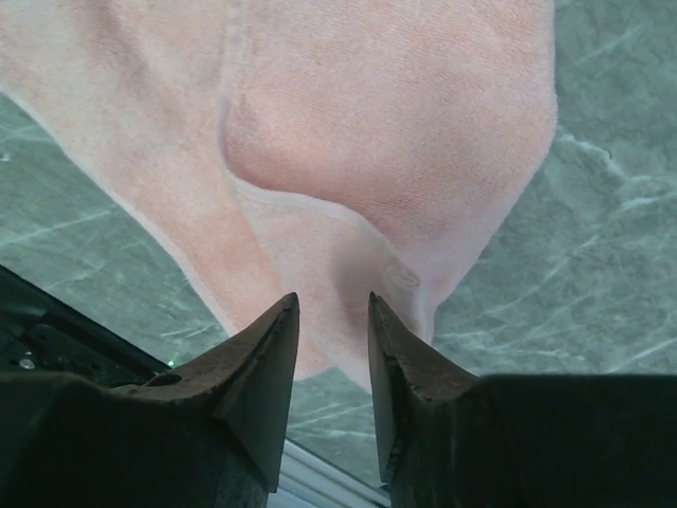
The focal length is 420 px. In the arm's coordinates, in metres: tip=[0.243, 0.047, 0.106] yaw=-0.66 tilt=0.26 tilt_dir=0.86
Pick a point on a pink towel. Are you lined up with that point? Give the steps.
Pink towel: pixel (328, 150)
Where the gripper would land: (334, 242)
Gap right in the picture ≈ -0.003 m
Gap up in the picture ≈ 0.025 m
Picture right, in the arm's axes = (cos(yaw), sin(yaw)) = (cos(-0.66), sin(-0.66)) = (0.790, -0.613)
Picture up, in the arm's axes = (-sin(yaw), cos(yaw)) = (0.613, 0.790)
Move = gap right * picture right + gap up * picture up = -0.003 * (0.790, -0.613) + 0.025 * (0.613, 0.790) = (0.013, 0.022) m
Goal = tip + move = (0.243, 0.047) + (0.013, 0.022) = (0.256, 0.069) m
Distance to move = sqrt(0.013^2 + 0.022^2) = 0.026 m
Lined up (within 0.02 m)? 0.026 >= 0.02, so no
